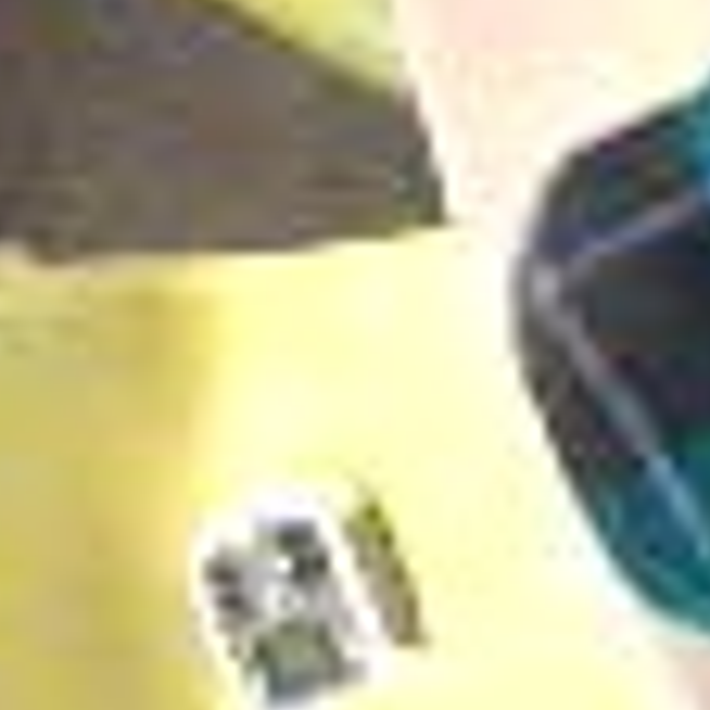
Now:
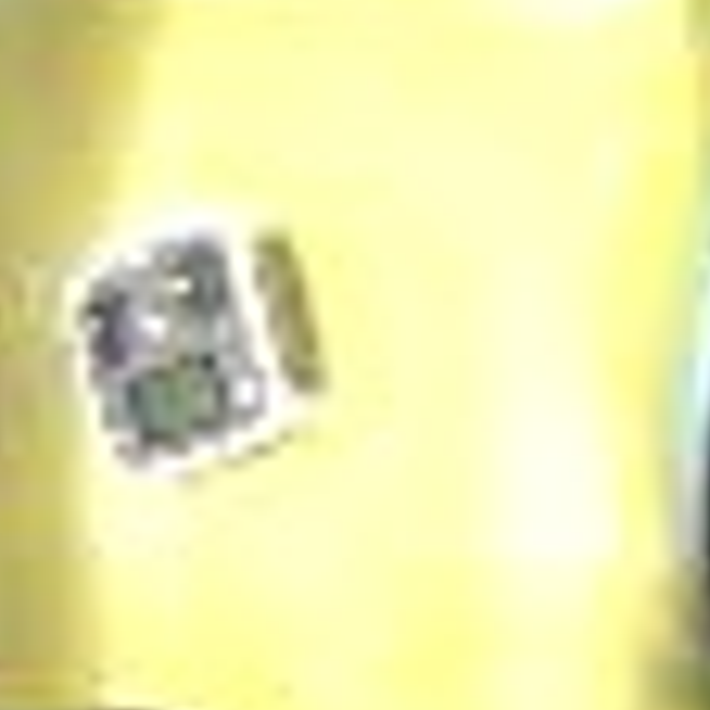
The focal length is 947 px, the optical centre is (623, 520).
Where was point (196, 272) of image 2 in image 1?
[296, 549]
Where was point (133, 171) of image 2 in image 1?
[232, 456]
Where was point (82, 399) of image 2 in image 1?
[209, 657]
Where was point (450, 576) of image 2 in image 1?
out of view
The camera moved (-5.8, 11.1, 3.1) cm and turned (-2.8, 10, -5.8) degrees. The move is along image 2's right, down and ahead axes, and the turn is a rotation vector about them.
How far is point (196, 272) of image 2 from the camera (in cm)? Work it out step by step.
Same point in image 1: (296, 549)
Lens distortion: too large to triangulate
Depth by eye ≈ 52.9 cm
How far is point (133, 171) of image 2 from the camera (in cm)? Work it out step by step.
Same point in image 1: (232, 456)
Lens distortion: too large to triangulate
Depth by eye ≈ 56.4 cm
